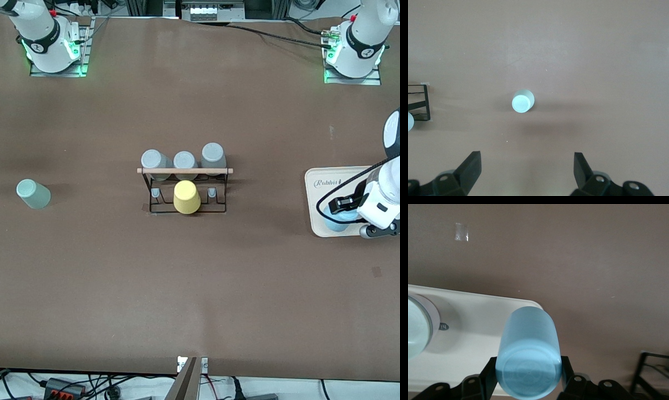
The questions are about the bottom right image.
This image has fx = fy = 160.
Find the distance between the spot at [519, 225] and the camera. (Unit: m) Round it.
about 0.29 metres
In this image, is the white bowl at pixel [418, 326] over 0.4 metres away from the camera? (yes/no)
no
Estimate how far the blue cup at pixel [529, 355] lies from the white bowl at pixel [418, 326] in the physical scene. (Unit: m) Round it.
about 0.23 metres
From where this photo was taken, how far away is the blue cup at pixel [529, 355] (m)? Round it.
about 0.12 metres
